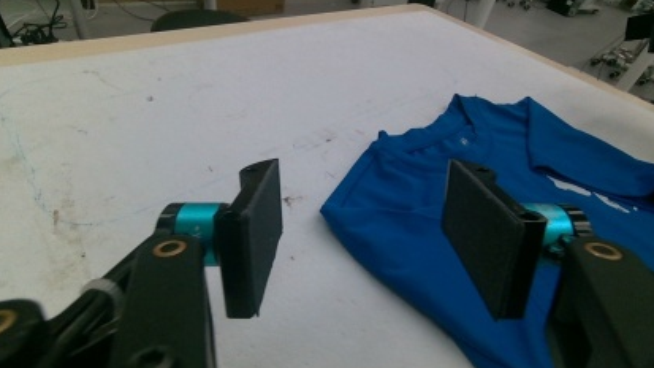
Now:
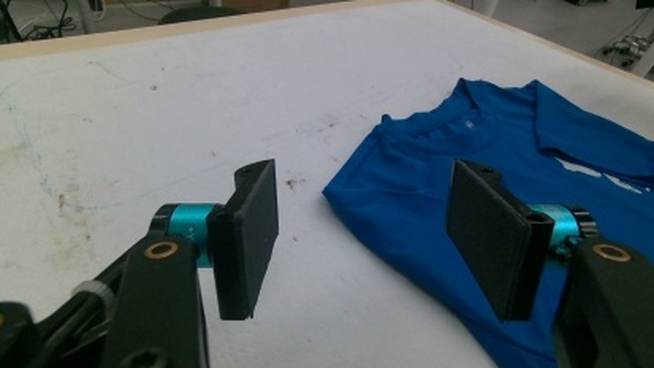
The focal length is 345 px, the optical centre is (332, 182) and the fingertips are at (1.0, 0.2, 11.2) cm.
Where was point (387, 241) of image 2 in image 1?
[384, 262]
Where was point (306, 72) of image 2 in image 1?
[303, 84]
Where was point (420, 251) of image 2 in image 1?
[416, 272]
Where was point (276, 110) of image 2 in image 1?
[273, 123]
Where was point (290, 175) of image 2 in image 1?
[287, 191]
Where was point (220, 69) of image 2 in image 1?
[218, 80]
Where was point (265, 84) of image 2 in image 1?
[262, 97]
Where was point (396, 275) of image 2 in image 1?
[393, 297]
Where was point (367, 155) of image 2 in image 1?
[364, 172]
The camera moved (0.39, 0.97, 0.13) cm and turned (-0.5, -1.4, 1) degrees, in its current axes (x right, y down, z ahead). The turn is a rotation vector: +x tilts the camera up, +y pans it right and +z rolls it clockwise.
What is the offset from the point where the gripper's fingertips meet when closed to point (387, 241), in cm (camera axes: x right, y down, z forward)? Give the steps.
Match in image 1: (384, 262)
Lens distortion: small
With the camera's turn undone = (384, 262) rotated by (0.5, 1.4, -1) degrees = (394, 258)
Disparity in y = 258 - 241 = 17 px
Pixels from centre = 258 - 182 = 76 px
Depth = (focal length * move down - pixels from centre * move ahead) / disparity = (345 * 0.97 - 76 * 0.13) / 17 = (334.65 - 9.88) / 17 = 324.77 / 17 = 19.1 cm
Right of the camera = (x - centre x) * depth / focal length = (387 - 332) * 19.1 / 345 = 3.0 cm
Down from the camera = (y - centre y) * depth / focal length = (241 - 182) * 19.1 / 345 = 3.3 cm
Offset = (right, down, depth) - fingertips = (3.0, 3.3, 19.1) - (1.0, 0.2, 11.2) = (2.0, 3.1, 7.9) cm
Between the fingers? no
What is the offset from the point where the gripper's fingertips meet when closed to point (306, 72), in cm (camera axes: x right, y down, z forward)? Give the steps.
Match in image 1: (303, 84)
Lens distortion: small
With the camera's turn undone = (303, 84) rotated by (0.5, 1.4, -1) degrees = (310, 81)
Disparity in y = 81 - 72 = 9 px, too small to triangulate
Depth by eye: about 33.9 cm
Right of the camera = (x - centre x) * depth / focal length = (306 - 332) * 33.9 / 345 = -2.6 cm
Down from the camera = (y - centre y) * depth / focal length = (72 - 182) * 33.9 / 345 = -10.8 cm
Offset = (right, down, depth) - fingertips = (-2.6, -10.8, 33.9) - (1.0, 0.2, 11.2) = (-3.6, -11.0, 22.7) cm
Between the fingers? no
